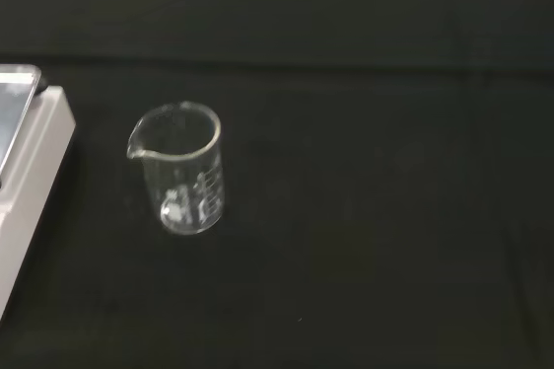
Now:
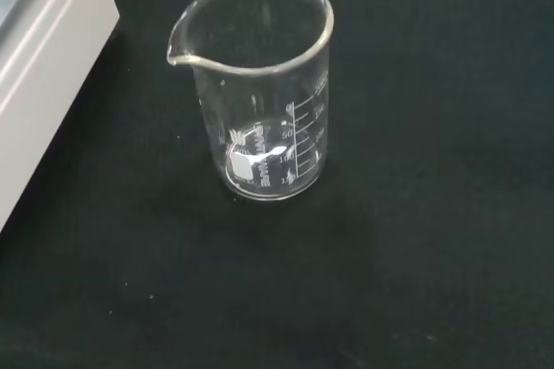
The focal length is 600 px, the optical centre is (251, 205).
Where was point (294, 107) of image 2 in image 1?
[202, 175]
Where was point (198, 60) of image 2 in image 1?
[145, 154]
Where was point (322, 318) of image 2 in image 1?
[230, 295]
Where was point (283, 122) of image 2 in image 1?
[196, 184]
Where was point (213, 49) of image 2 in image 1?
[152, 147]
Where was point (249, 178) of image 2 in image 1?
[179, 220]
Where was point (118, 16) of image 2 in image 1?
[75, 125]
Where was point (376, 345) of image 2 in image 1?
[261, 306]
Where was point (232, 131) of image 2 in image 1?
[166, 192]
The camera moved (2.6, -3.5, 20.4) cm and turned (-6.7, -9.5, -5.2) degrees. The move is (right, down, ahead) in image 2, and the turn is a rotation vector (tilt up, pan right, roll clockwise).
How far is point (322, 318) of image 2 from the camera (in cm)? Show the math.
In image 1: (230, 295)
Lens distortion: small
With the camera's turn undone = (230, 295) rotated by (6.7, 9.5, 5.2) degrees = (325, 227)
Parallax in y = 227 - 318 = -91 px
Pixels from centre = 227 - 205 = 22 px
Depth = (focal length * move down - pixels from centre * move ahead) / parallax = (600 * (-3.5) - 22 * 20.4) / (-91) = (-2100 - 448.8) / (-91) = -2548.8 / (-91) = 28.0 cm
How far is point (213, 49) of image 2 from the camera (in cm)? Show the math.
In image 1: (152, 147)
Lens distortion: small
With the camera's turn undone = (152, 147) rotated by (6.7, 9.5, 5.2) degrees = (260, 72)
Parallax in x = 260 - 213 = 47 px
Pixels from centre = 260 - 251 = 9 px
Depth = (focal length * move right - pixels from centre * move ahead) / parallax = (600 * 2.6 - 9 * 20.4) / 47 = (1560 - 183.6) / 47 = 1376.4 / 47 = 29.3 cm
